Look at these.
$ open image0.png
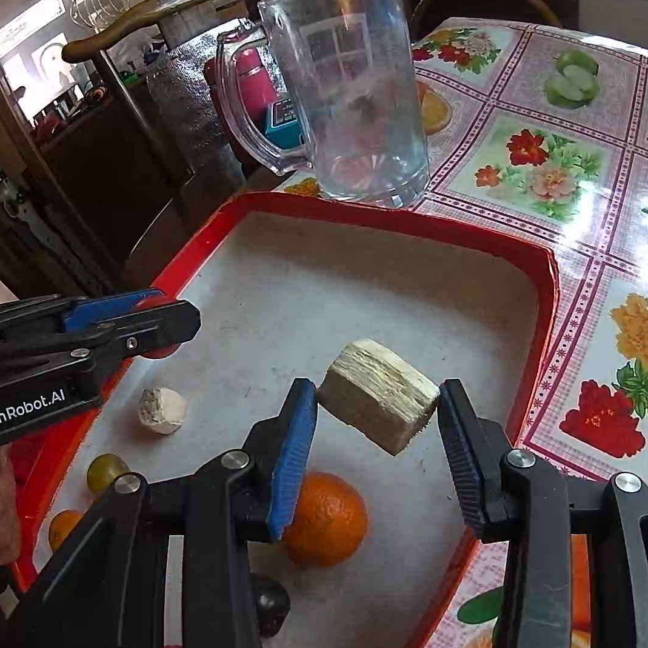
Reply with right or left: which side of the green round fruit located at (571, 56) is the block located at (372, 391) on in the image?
Left

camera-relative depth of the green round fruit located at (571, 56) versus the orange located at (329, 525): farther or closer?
Farther

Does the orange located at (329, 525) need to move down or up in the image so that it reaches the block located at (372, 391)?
Up

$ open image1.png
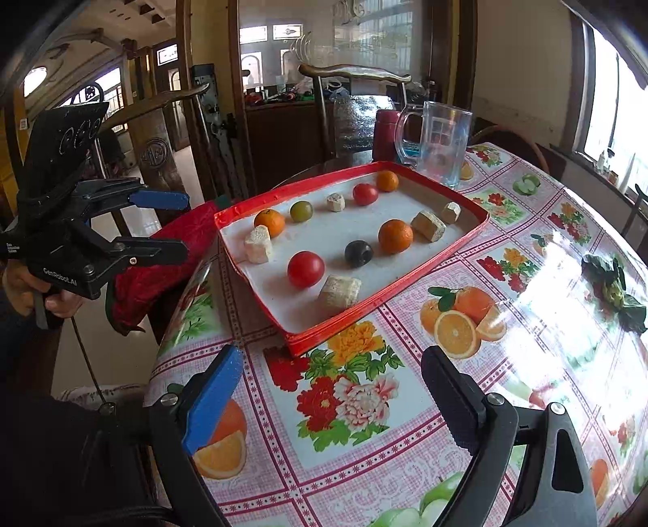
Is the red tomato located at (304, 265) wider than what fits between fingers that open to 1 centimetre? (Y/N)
Y

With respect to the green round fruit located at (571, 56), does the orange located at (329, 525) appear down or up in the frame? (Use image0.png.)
Down

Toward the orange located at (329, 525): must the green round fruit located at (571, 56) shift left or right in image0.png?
Left

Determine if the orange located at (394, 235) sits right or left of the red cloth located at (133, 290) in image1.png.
Right

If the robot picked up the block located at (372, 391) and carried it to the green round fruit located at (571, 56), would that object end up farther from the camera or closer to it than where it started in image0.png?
Farther

